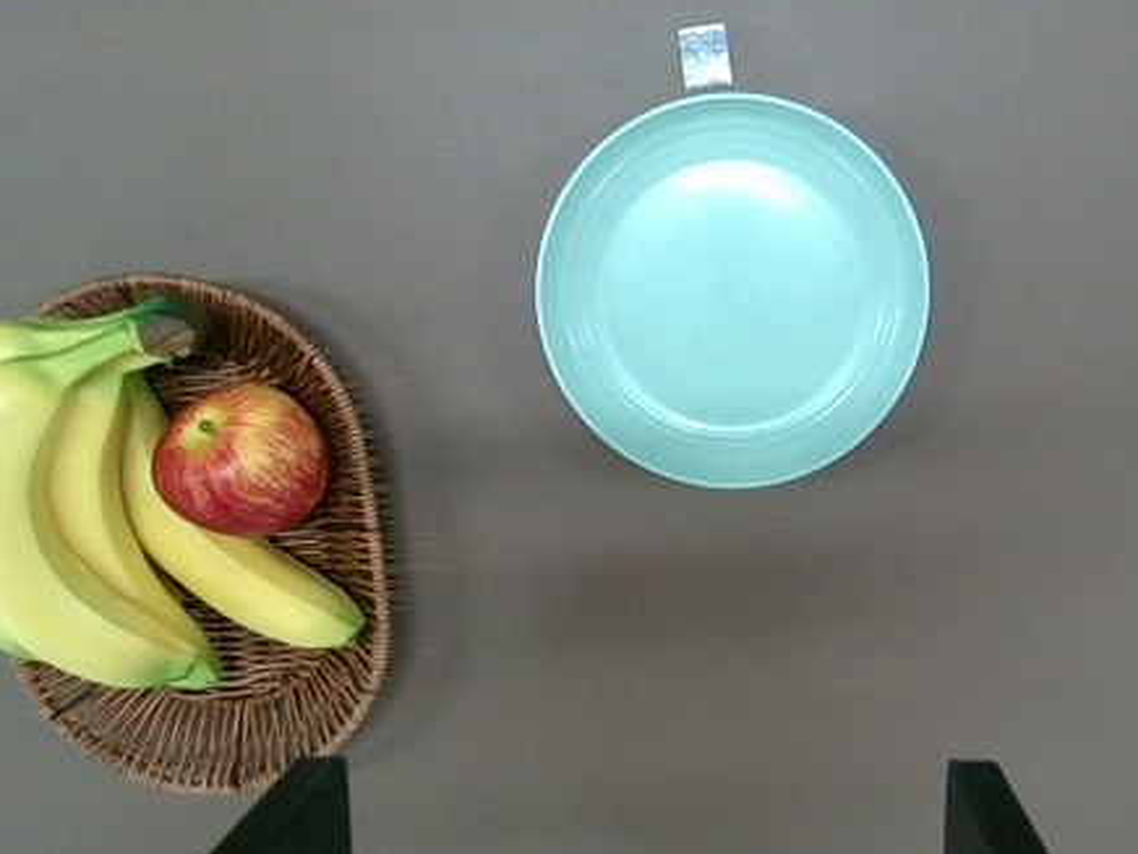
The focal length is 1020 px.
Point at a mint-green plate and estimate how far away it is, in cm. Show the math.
Location: (734, 262)
Opposite edges: (732, 92), (732, 487)
Span in the image = 487 - 92 = 395 px
Actual span ≈ 19.8 cm
Distance from the camera = focal length × actual span / span in the image = 1020 × 19.8 / 395 = 51.1 cm
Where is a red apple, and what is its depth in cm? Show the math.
Location: (241, 463)
Opposite edges: (186, 407), (299, 519)
Span in the image = √((299 - 186)² + (519 - 407)²) = 159 px
Actual span ≈ 7.6 cm
Distance from the camera = focal length × actual span / span in the image = 1020 × 7.6 / 159 = 48.8 cm
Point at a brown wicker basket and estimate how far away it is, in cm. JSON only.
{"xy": [280, 706], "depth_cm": 56.1}
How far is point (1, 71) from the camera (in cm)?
51.4
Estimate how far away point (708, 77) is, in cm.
51.4
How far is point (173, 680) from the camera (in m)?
0.499
